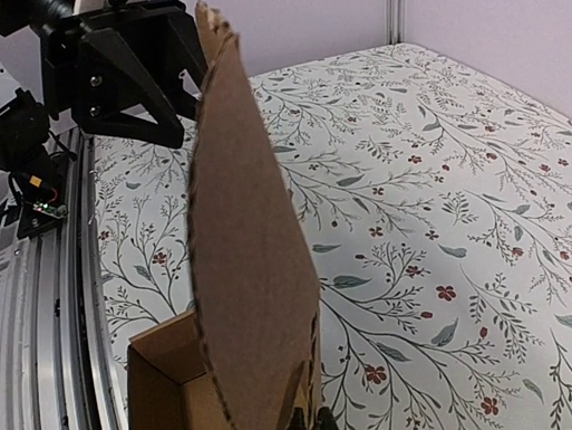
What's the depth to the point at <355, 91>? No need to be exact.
~60 cm.
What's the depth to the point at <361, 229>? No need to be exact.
~36 cm.
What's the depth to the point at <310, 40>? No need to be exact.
~76 cm.
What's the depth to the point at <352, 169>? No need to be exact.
~44 cm.
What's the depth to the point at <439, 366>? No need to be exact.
~25 cm.
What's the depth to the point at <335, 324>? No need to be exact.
~29 cm.
